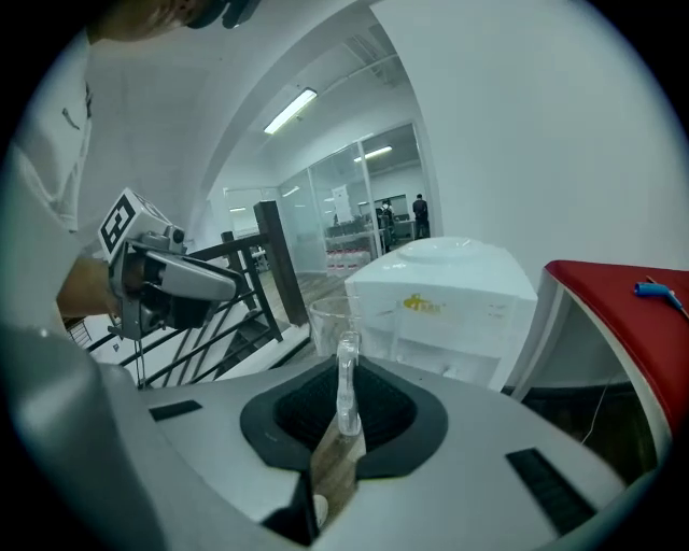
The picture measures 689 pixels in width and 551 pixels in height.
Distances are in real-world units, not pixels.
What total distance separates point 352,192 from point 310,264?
197.3 centimetres

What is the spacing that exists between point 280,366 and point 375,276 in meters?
1.29

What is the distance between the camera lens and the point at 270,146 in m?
2.74

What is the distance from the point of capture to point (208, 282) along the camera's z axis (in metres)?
0.13

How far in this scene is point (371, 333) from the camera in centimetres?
30.5

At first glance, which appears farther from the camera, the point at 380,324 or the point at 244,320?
the point at 244,320

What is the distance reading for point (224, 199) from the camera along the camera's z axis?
8.825ft

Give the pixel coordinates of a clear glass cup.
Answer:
[333,314]

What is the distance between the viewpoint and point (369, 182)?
98.25 inches

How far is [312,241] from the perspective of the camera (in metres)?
3.64

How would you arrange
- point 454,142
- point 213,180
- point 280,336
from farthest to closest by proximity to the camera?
point 213,180
point 280,336
point 454,142

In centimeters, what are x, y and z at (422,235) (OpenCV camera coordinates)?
(226.1, -128.2, 460.8)

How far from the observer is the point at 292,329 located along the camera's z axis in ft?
4.91

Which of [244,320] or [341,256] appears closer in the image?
[244,320]

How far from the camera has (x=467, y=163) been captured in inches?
15.65

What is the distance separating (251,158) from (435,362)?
455.5 centimetres

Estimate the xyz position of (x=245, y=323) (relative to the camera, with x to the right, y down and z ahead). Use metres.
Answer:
(-0.776, 0.351, 1.093)

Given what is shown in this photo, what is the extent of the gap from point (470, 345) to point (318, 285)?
285.5 cm
